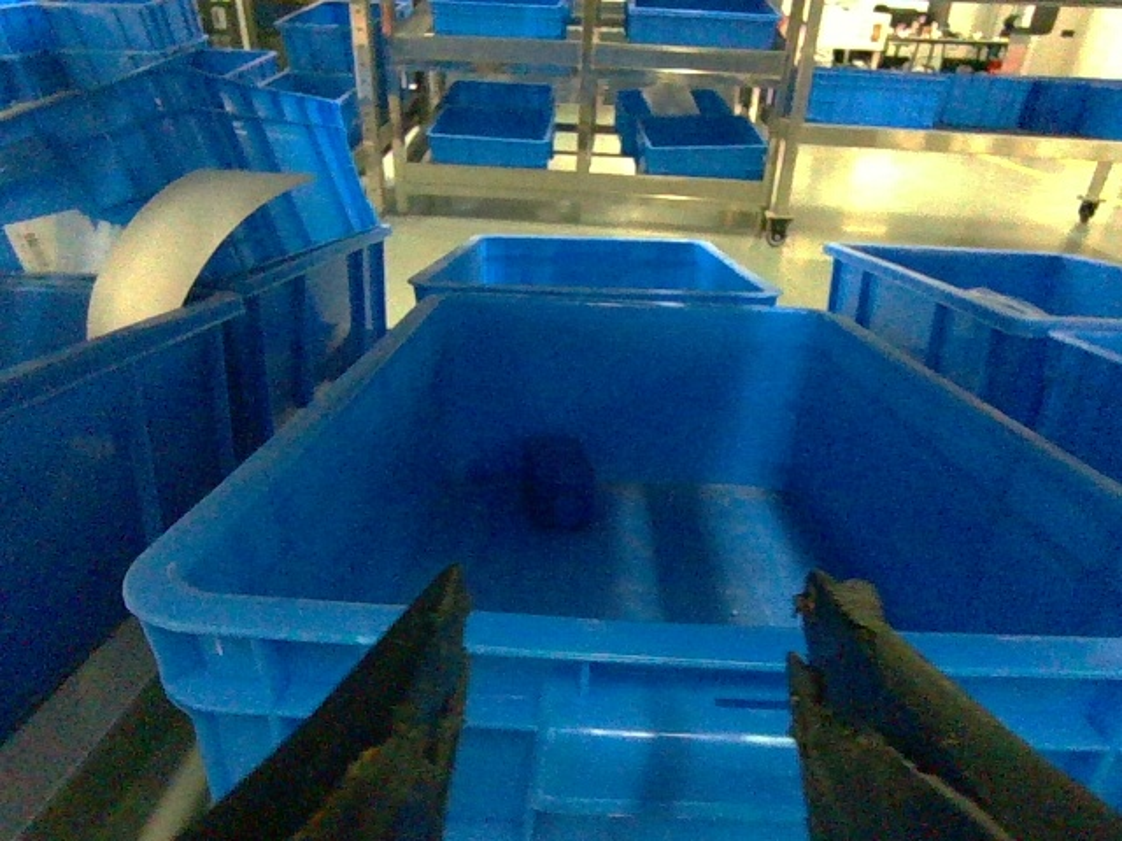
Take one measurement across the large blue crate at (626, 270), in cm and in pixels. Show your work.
Real size ~ 32.0 cm
Endpoints: (430, 267), (749, 272)
Size in pixels = sqrt((749 - 430)**2 + (272 - 267)**2) = 319 px
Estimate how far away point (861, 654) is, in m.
0.08
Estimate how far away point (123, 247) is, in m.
0.50
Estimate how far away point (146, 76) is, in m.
0.53
